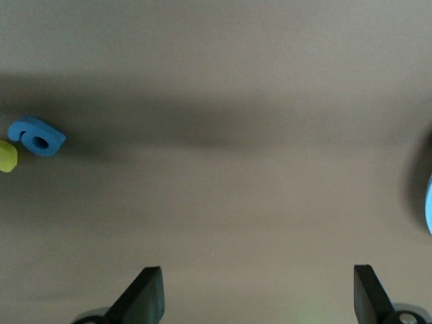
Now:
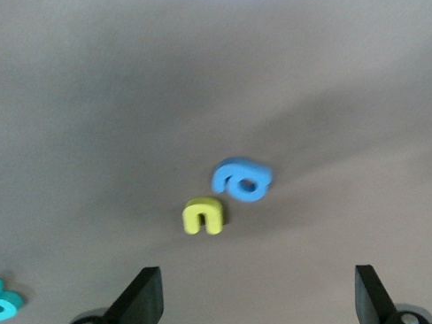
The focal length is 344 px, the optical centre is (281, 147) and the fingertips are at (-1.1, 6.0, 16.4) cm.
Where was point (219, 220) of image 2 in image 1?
[10, 162]
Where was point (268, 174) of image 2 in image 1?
[59, 139]
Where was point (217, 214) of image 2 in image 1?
[9, 157]
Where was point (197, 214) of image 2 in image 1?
out of view
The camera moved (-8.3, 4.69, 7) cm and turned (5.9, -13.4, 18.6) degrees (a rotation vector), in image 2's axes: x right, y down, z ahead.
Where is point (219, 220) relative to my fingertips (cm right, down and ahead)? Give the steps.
Same point in image 1: (10, 162)
Lens distortion: small
With the camera's turn undone = (10, 162) rotated by (-5.9, 13.4, -18.6) degrees = (138, 257)
Shift in x = 138 - 219 = -81 px
Pixels from centre = 138 - 281 = -143 px
Depth = (focal length × move right - pixels from centre × move ahead) / shift = (344 × (-8.3) - (-143) × 7) / (-81) = (-2855.2 - (-1001)) / (-81) = -1854.2 / (-81) = 22.9 cm
Right of the camera = (x - centre x) × depth / focal length = (219 - 281) × 22.9 / 344 = -4.1 cm
Down from the camera = (y - centre y) × depth / focal length = (220 - 147) × 22.9 / 344 = 4.9 cm
Offset = (right, down, depth) - fingertips = (-4.1, 4.9, 22.9) - (-1.1, 6.0, 16.4) = (-3.0, -1.1, 6.5) cm
Between the fingers? no
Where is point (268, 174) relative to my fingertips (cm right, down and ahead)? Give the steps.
Same point in image 1: (59, 139)
Lens distortion: small
With the camera's turn undone = (59, 139) rotated by (-5.9, 13.4, -18.6) degrees = (170, 225)
Shift in x = 170 - 268 = -98 px
Pixels from centre = 170 - 281 = -111 px
Depth = (focal length × move right - pixels from centre × move ahead) / shift = (344 × (-8.3) - (-111) × 7) / (-98) = (-2855.2 - (-777)) / (-98) = -2078.2 / (-98) = 21.2 cm
Right of the camera = (x - centre x) × depth / focal length = (268 - 281) × 21.2 / 344 = -0.8 cm
Down from the camera = (y - centre y) × depth / focal length = (174 - 147) × 21.2 / 344 = 1.7 cm
Offset = (right, down, depth) - fingertips = (-0.8, 1.7, 21.2) - (-1.1, 6.0, 16.4) = (0.3, -4.3, 4.8) cm
Between the fingers? no
